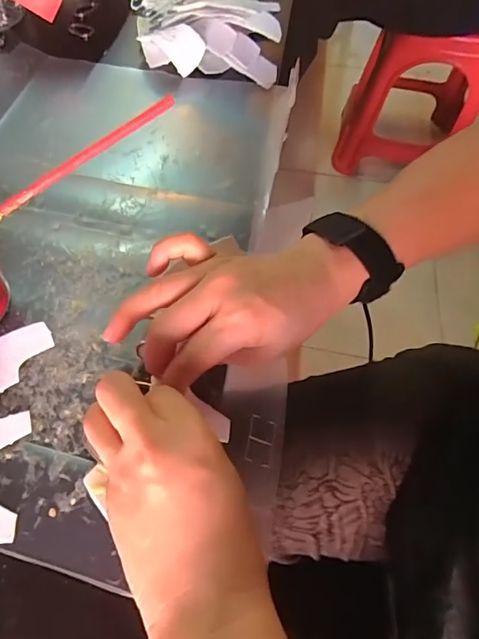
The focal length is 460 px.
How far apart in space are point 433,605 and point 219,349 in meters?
0.203

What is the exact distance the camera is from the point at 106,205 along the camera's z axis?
364 mm

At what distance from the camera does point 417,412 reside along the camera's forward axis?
364 millimetres

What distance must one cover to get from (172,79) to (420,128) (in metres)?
1.424

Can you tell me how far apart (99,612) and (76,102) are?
439 mm

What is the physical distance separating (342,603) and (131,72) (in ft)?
1.930

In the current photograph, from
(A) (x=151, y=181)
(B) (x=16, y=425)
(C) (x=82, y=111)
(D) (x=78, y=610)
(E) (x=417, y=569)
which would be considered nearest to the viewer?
(D) (x=78, y=610)

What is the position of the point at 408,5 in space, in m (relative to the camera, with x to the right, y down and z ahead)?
(0.453, -0.859, 1.247)

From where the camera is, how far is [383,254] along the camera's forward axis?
29.6cm

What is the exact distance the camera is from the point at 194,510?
0.202 meters

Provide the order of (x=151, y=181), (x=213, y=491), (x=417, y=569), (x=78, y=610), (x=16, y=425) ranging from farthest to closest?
(x=151, y=181) → (x=417, y=569) → (x=16, y=425) → (x=78, y=610) → (x=213, y=491)

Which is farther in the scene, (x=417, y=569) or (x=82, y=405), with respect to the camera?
(x=417, y=569)

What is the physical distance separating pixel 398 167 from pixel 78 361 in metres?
1.454

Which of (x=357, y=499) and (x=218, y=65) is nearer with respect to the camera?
(x=357, y=499)

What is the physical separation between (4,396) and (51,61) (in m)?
0.382

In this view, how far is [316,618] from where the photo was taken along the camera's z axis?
0.489m

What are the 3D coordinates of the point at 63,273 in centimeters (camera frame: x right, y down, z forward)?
(-13.3, -3.6, 33.0)

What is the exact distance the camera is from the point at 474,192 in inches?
12.35

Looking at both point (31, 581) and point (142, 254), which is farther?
point (142, 254)

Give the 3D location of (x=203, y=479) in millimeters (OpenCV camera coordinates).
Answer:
(-17, 68, 207)

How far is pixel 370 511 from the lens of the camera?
351mm

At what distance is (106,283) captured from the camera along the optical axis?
32.8 centimetres

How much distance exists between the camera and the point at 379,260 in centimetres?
29.7
